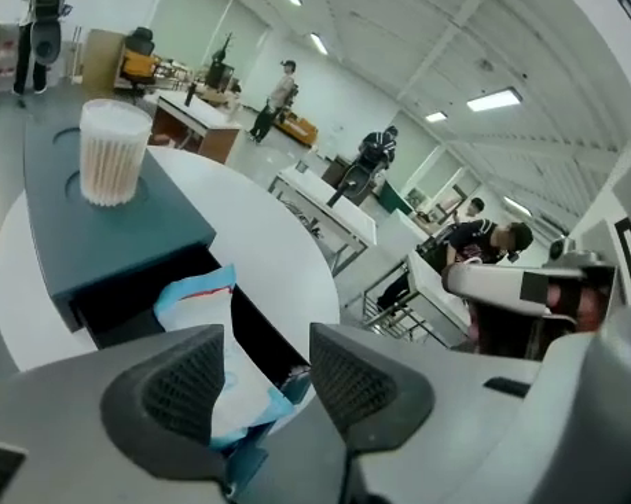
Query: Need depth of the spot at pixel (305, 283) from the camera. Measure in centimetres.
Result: about 36.4 cm
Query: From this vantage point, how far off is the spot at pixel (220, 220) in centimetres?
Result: about 32.7 cm
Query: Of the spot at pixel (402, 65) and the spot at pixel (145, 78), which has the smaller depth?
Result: the spot at pixel (145, 78)
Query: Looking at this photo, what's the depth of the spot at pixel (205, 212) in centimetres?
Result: about 31.3 cm
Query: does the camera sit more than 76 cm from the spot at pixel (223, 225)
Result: no
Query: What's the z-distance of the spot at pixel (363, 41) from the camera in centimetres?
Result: about 310.6 cm
